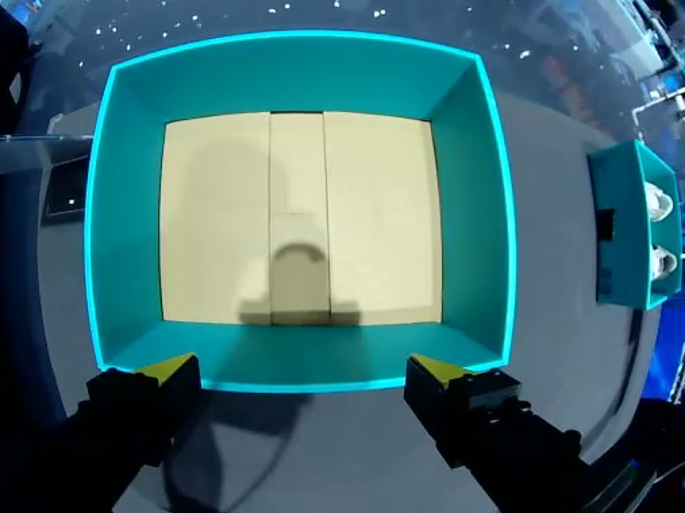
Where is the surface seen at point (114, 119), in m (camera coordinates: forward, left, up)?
(0.186, 0.216, 0.135)

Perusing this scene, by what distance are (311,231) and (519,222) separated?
1.015 feet

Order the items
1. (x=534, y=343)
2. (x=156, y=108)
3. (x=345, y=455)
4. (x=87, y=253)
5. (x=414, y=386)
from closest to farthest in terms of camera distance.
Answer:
(x=414, y=386), (x=87, y=253), (x=156, y=108), (x=345, y=455), (x=534, y=343)

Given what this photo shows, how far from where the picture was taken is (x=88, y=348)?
0.290 metres

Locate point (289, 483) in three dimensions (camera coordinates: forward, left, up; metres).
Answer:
(0.333, 0.071, -0.352)

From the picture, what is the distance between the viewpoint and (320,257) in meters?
0.330

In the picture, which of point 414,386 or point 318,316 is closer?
point 414,386

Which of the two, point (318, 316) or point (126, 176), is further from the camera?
point (318, 316)

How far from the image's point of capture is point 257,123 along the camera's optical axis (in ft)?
1.030

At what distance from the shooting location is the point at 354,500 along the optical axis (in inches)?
13.68

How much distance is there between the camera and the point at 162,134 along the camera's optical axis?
0.966 feet

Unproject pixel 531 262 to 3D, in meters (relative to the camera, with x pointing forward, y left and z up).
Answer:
(0.377, -0.297, -0.009)

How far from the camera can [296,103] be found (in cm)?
30.1

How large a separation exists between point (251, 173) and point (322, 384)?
0.245 metres

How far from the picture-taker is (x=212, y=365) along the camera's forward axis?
0.209 m

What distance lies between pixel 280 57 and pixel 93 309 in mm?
285

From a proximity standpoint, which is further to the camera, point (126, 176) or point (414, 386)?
point (126, 176)

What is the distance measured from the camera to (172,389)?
0.076 metres

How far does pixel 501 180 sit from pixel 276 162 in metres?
0.246

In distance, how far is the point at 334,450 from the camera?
1.119 ft

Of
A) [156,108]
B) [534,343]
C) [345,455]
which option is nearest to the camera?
[156,108]

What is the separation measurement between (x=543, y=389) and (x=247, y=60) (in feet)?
2.163

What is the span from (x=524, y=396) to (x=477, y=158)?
411mm
